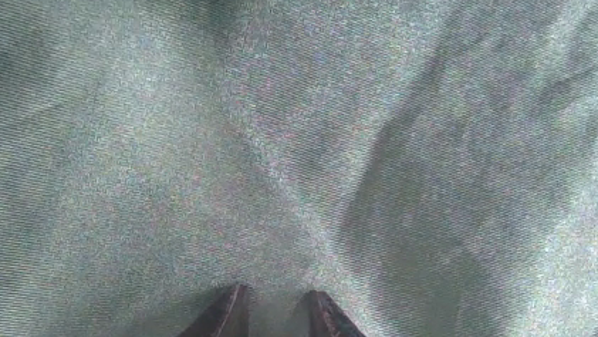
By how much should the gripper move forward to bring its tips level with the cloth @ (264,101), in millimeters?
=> 33 mm forward.
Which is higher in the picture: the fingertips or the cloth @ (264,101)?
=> The cloth @ (264,101).
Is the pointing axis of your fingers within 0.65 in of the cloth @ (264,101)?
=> No.
